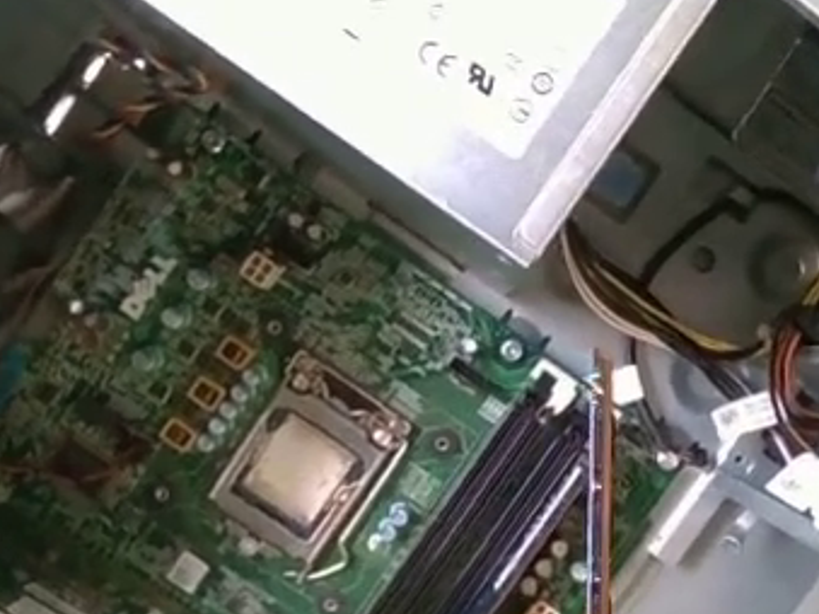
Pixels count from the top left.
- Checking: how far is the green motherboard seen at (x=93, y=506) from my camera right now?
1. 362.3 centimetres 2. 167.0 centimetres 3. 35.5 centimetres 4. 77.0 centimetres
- 3
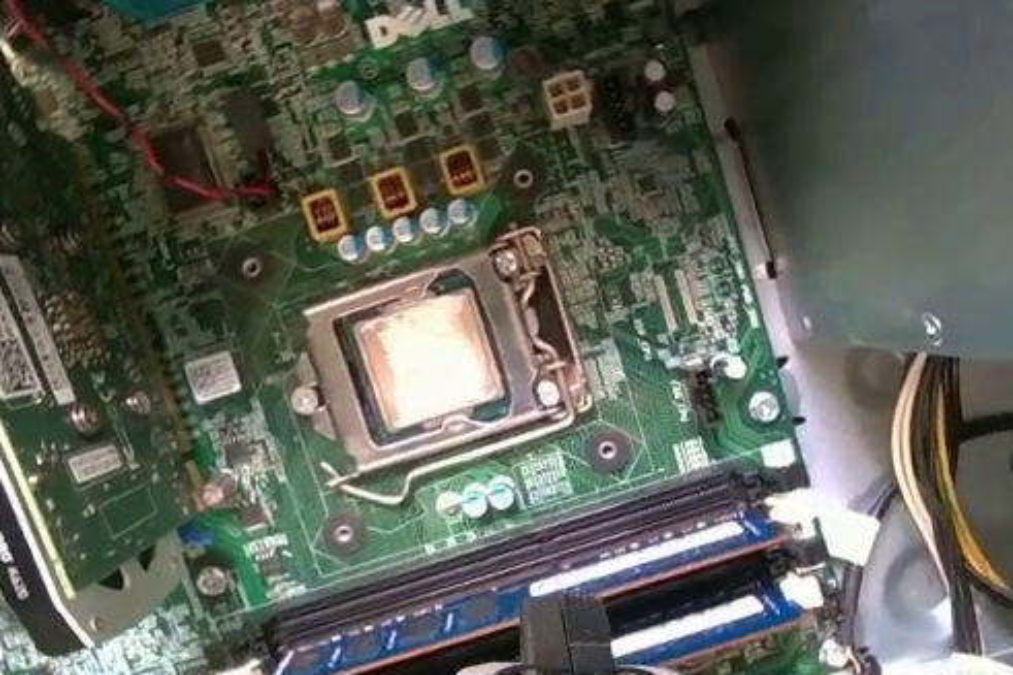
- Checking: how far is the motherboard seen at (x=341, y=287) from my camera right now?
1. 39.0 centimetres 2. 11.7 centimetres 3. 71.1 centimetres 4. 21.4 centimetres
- 4
